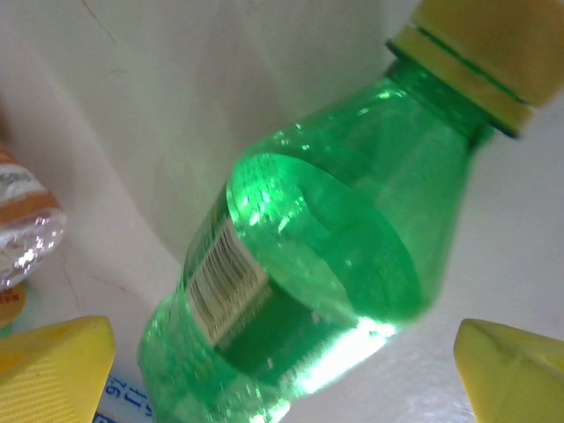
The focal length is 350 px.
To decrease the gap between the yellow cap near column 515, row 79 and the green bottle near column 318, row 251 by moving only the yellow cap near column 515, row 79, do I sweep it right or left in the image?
Left.
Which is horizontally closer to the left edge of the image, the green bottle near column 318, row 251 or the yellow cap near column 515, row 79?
The green bottle.
